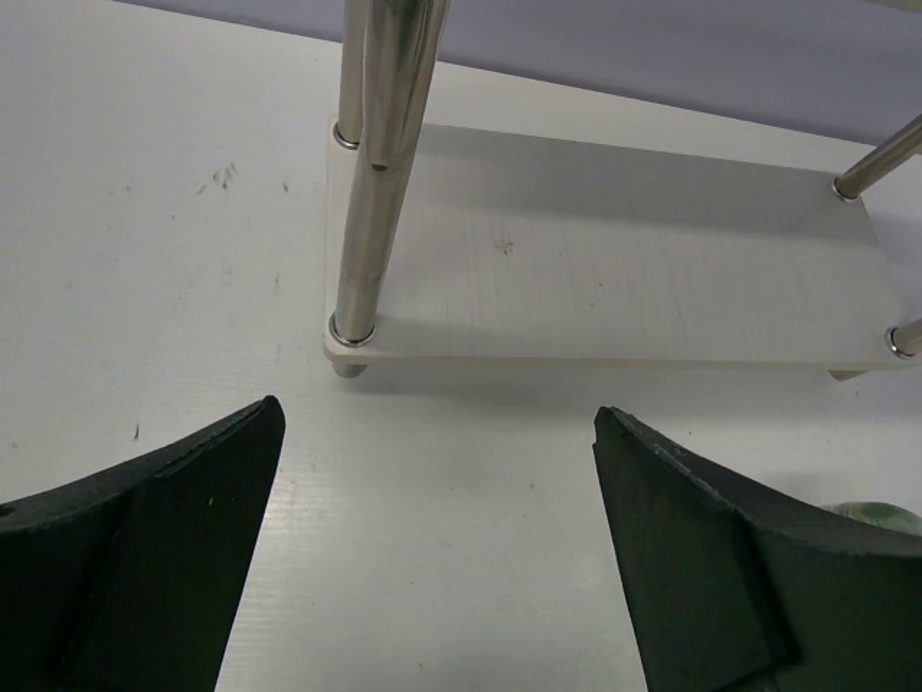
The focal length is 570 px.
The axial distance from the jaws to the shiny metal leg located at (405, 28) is 9.2 cm.
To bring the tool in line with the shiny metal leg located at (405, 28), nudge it left.
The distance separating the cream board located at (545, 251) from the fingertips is 29.8 cm.
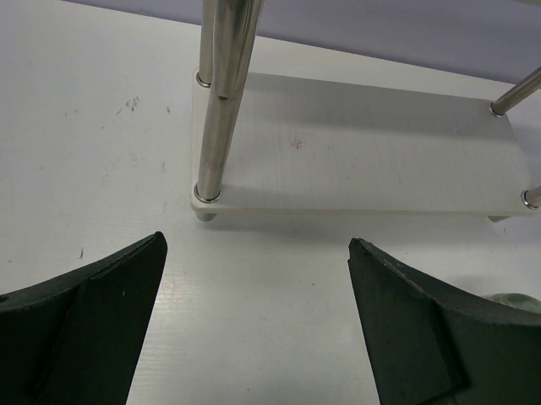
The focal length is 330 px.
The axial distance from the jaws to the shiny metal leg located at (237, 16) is 9.2 cm.
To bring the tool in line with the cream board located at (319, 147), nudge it right.
